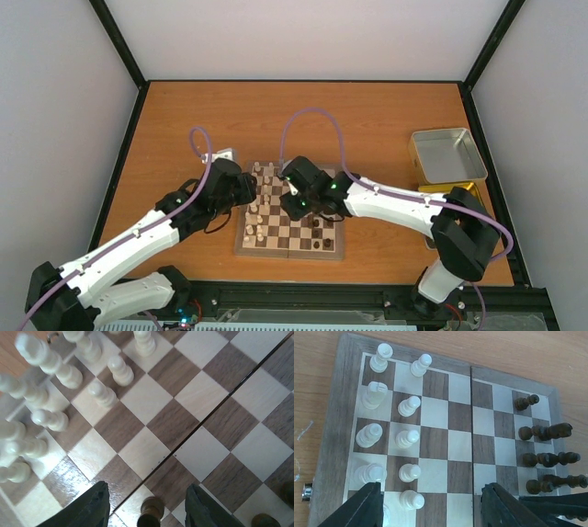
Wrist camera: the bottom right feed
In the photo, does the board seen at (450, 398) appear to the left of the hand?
Nope.
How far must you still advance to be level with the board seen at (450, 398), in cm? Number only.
17.1
